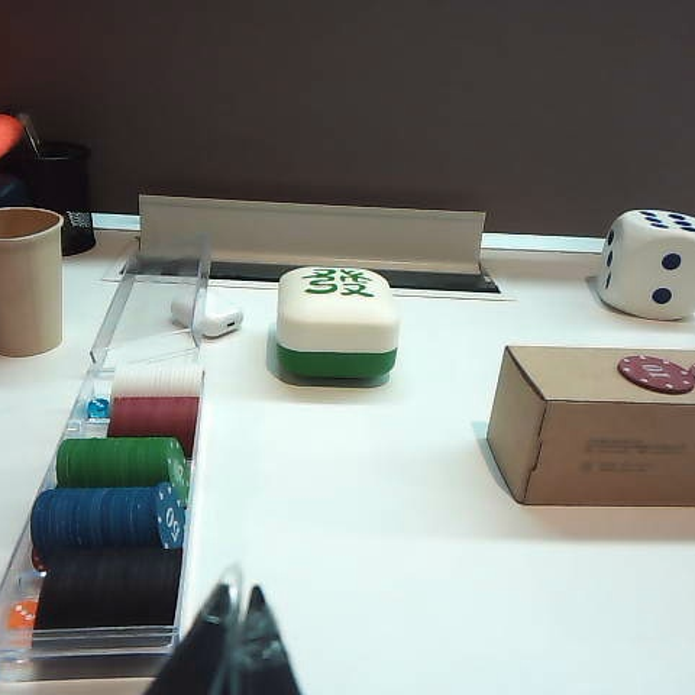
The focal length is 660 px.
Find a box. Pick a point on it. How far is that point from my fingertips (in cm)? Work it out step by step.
Where the fingertips would meet: at (236, 612), depth ≈ 9.5 cm
Box: at (636, 435), depth ≈ 35.0 cm
Forward = object depth − fingertip depth = 35.0 − 9.5 = 25.5 cm
Right of the fingertips ≈ 18.7 cm
Down from the fingertips ≈ 0.8 cm
Total distance = √(forward² + right² + down²) = √(25.5² + 18.7² + 0.8²) = 31.6 cm
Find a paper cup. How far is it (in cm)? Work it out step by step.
Location: (9, 275)
Edges: (7, 207), (7, 356)
Size in pixels = 356 − 207 = 149 px
Physical size ≈ 11.1 cm
Depth = focal length × physical size ÷ size in pixels = 660 × 11.1 ÷ 149 = 49.2 cm
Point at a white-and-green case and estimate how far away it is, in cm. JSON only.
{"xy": [336, 322], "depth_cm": 44.9}
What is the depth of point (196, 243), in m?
0.701
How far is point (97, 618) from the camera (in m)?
0.253
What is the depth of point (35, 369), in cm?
47.6
